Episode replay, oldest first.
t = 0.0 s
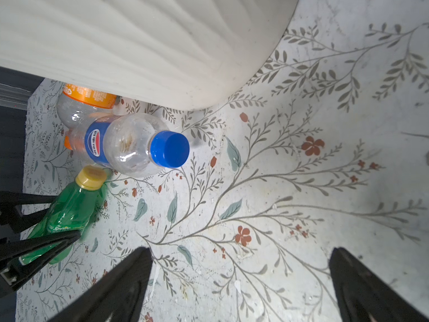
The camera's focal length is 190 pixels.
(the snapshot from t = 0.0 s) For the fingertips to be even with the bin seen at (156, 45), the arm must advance 52 millimetres.
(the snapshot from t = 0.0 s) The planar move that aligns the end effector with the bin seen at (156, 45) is 43 millimetres left and 89 millimetres up.
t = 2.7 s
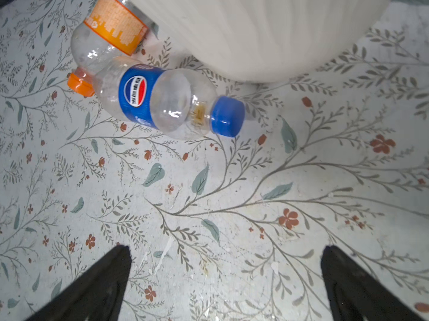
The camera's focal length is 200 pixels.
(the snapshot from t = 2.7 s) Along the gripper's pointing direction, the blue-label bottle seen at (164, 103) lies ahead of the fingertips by 102 millimetres.
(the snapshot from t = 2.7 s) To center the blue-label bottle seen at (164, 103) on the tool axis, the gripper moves 50 millimetres left and 39 millimetres up.
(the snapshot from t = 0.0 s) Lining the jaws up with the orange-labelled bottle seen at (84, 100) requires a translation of 200 millimetres left and 32 millimetres up.
